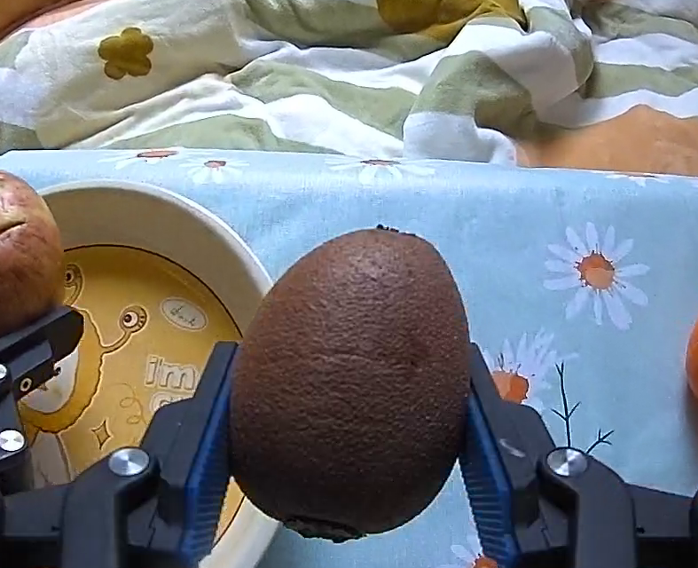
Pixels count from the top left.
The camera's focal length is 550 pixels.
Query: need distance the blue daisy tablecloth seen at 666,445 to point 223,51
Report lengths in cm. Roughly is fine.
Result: ~56 cm
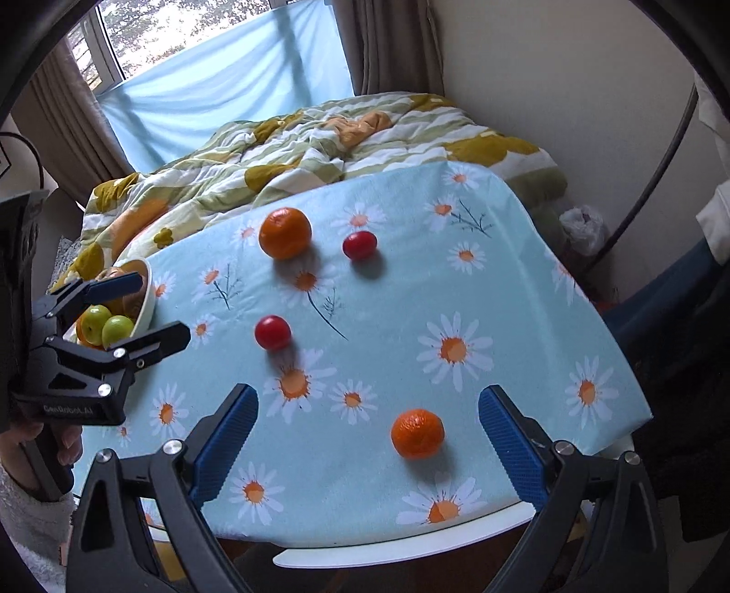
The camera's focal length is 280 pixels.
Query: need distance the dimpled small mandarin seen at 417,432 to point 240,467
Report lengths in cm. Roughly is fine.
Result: ~15 cm
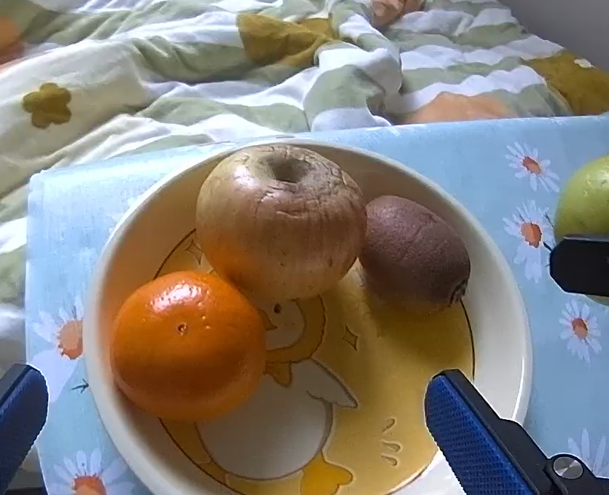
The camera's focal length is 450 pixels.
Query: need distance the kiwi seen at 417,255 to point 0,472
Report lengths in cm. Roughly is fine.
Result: ~18 cm
